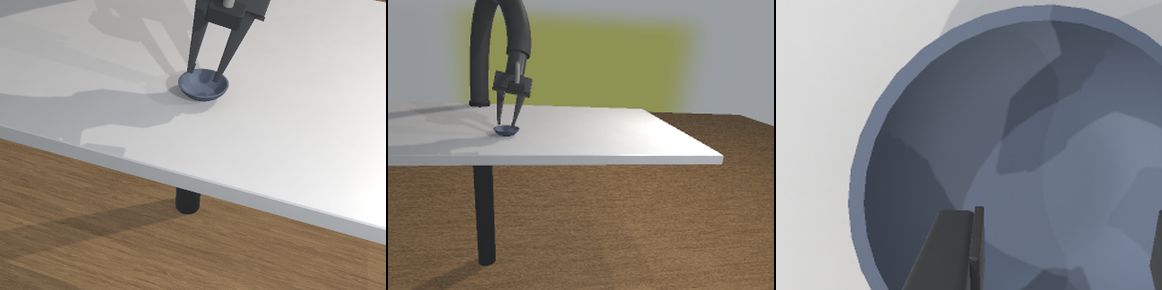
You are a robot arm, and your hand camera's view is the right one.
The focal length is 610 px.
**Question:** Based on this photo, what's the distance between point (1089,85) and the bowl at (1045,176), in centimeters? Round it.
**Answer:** around 2 centimeters

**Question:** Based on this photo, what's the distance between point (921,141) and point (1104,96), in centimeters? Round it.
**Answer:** around 4 centimeters

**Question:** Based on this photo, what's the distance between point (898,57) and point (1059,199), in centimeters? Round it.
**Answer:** around 5 centimeters

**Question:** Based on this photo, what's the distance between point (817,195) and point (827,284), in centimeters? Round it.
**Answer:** around 2 centimeters

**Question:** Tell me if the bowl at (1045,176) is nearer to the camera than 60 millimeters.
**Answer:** no

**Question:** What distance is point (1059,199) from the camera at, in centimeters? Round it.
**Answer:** around 14 centimeters

